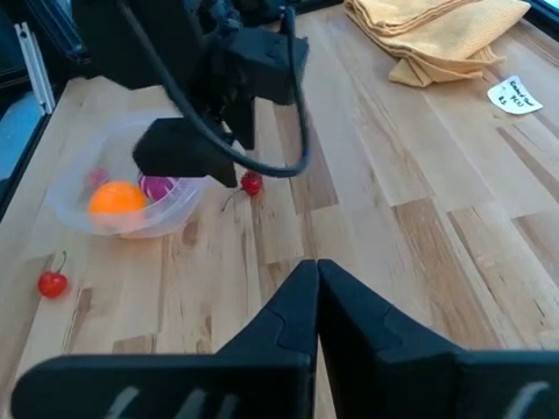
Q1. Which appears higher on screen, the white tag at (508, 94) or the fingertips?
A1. the white tag at (508, 94)

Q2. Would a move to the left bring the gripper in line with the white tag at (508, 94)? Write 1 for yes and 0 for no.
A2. 0

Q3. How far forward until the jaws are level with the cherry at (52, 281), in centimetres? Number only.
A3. 21.9

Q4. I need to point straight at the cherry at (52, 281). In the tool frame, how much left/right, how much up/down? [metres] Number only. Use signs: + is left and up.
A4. [0.233, -0.135]

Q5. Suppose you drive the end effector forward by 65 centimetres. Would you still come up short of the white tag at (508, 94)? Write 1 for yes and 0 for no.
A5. 0

